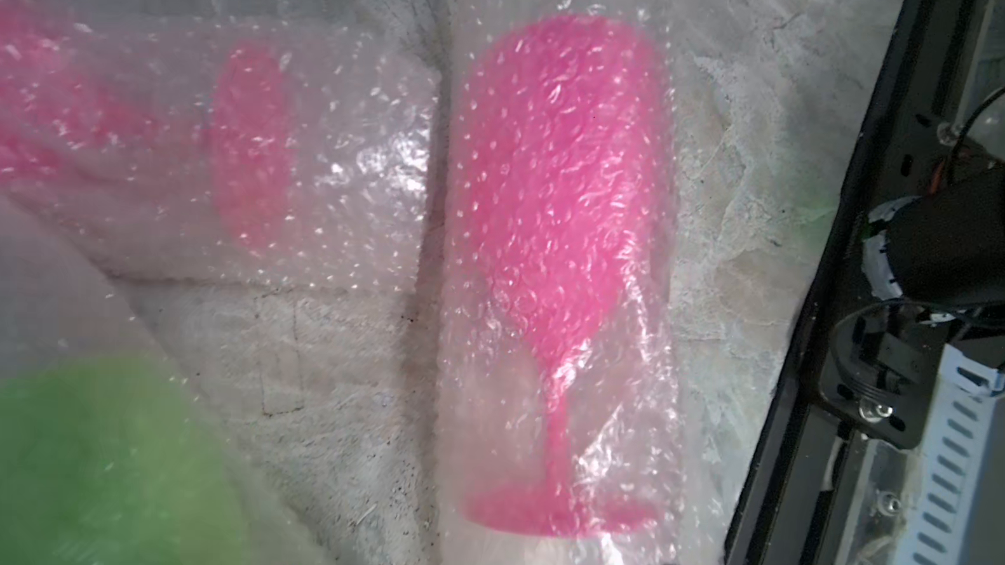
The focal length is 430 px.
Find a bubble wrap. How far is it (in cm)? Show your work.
Location: (550, 139)
Edges: (441, 331), (669, 331)
Span in the image = 669 − 441 = 228 px
Actual span ≈ 8.7 cm
Distance = focal length × actual span / span in the image = 430 × 8.7 / 228 = 16.4 cm
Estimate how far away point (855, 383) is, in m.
0.230
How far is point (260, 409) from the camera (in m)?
0.200
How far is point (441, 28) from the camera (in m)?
0.238
